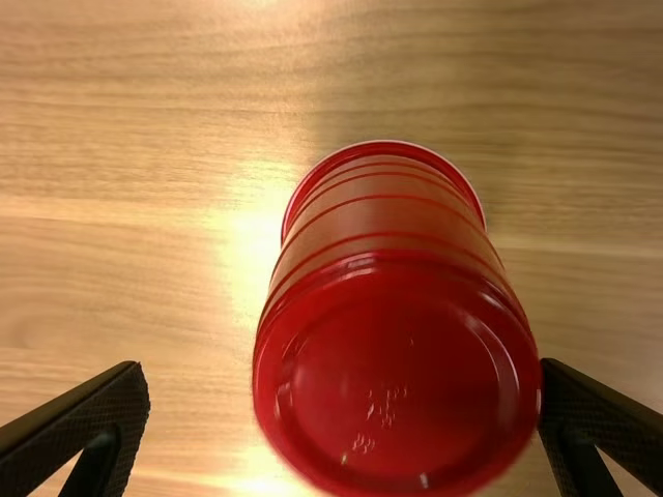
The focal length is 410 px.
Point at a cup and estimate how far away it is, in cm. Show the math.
Position in the image: (397, 373)
Edge pixels: (261, 318), (525, 318)
Size in pixels = 525 - 261 = 264 px
True size ≈ 5.2 cm
Distance = focal length × true size / size in pixels = 410 × 5.2 / 264 = 8.1 cm
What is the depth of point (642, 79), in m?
0.158
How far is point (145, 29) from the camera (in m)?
0.167
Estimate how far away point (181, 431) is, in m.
0.236
